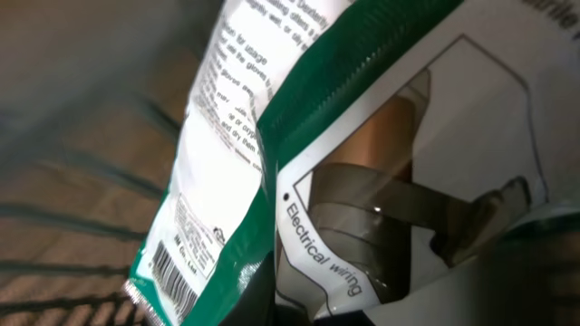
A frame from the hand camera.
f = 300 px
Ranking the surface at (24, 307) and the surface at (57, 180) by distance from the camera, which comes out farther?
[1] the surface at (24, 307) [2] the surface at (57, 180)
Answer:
1
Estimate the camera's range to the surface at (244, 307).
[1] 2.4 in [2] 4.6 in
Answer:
1
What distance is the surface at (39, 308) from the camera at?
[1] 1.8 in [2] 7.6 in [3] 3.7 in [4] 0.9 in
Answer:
2
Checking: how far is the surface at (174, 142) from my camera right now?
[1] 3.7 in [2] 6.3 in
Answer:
2
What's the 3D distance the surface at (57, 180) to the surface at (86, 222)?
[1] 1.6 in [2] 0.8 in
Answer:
1
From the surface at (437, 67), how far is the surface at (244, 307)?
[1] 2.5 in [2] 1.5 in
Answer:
1
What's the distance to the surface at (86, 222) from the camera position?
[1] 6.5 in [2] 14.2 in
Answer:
1
